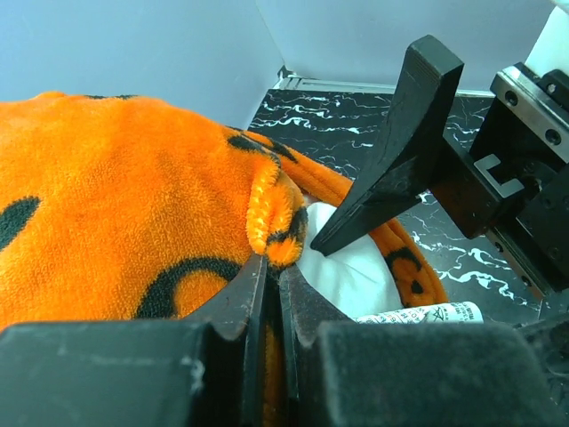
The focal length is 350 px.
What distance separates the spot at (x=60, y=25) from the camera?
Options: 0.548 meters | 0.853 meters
0.548 meters
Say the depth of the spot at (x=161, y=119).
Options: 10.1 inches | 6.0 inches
6.0 inches
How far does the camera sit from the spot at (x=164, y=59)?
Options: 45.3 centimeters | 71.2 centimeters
71.2 centimeters
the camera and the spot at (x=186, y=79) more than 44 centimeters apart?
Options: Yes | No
Yes
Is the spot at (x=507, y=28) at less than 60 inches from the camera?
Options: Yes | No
Yes
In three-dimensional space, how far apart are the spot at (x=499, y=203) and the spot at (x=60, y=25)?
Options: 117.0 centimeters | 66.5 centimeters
66.5 centimeters
